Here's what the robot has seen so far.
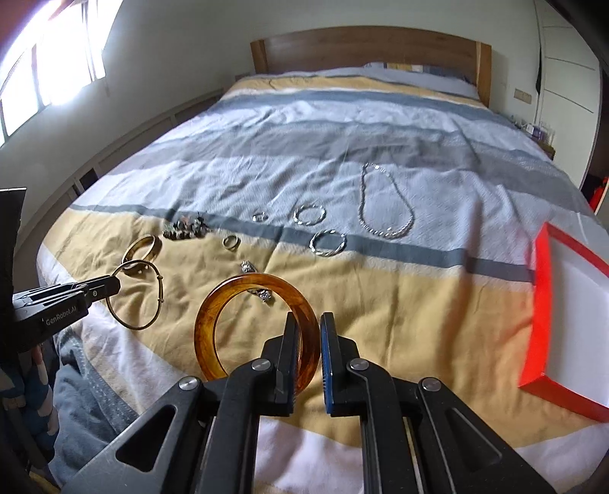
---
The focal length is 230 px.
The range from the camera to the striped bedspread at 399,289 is two hundred six millimetres.
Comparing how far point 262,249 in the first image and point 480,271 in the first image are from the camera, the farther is point 262,249 in the first image.
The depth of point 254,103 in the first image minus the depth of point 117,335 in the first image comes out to seven hundred ninety-five millimetres.
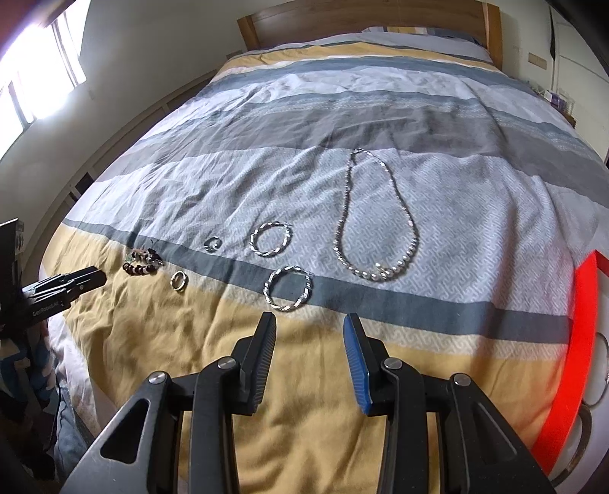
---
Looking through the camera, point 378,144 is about two hundred sixty-two millimetres away.
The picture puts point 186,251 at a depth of two hundred thirty-two millimetres.
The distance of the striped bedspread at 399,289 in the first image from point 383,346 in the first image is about fifty-nine millimetres.
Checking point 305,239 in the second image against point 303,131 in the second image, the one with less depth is point 305,239 in the second image.
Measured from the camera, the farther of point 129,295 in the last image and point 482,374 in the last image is point 129,295 in the last image.
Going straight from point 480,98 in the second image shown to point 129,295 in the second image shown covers seven hundred thirty-eight millimetres.
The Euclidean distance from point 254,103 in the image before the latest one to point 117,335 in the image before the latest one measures one thousand one hundred eighty-eight millimetres.
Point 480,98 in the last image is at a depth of three hundred thirty millimetres.
